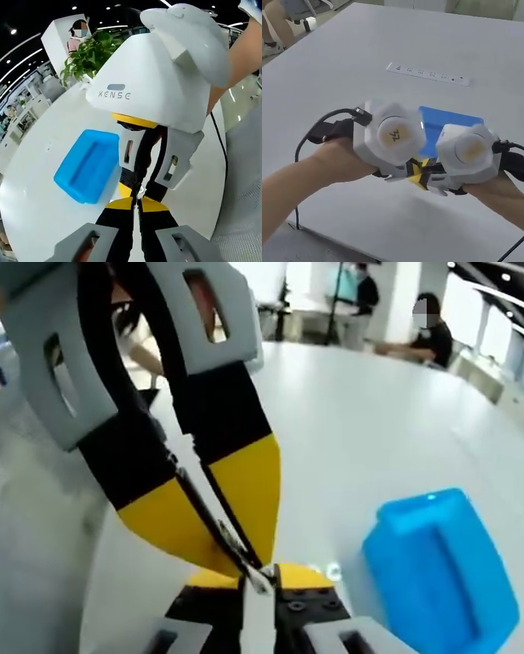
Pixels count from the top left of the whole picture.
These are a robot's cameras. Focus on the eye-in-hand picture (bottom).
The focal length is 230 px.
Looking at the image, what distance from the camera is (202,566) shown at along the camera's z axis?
69 mm

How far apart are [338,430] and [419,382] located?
1.540 feet

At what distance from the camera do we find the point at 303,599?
72 mm

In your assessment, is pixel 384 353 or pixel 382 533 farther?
pixel 384 353

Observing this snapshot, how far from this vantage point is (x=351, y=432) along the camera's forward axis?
0.327 metres

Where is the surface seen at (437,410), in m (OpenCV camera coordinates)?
(0.417, -0.107, 0.430)

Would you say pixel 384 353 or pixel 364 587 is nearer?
pixel 364 587

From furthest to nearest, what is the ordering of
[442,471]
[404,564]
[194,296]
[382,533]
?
[442,471] > [382,533] > [404,564] > [194,296]

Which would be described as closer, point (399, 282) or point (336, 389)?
point (336, 389)

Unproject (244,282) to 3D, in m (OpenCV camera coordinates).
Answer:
(-0.005, -0.052, 0.055)

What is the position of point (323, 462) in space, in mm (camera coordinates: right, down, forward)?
(74, 6, 275)

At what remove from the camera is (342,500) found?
0.767ft

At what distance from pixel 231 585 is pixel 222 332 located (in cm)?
8.8

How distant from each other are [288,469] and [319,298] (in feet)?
11.848

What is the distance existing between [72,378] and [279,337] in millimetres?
898

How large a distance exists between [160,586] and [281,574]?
12.2 cm

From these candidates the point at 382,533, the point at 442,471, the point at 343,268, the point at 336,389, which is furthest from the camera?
the point at 343,268

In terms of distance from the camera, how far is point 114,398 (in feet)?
0.165

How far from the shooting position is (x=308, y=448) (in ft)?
0.961

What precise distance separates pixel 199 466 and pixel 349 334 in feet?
7.065

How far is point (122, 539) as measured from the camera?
0.179 m

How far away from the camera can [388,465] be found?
27.8 cm

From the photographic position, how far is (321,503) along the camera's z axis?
9.06 inches
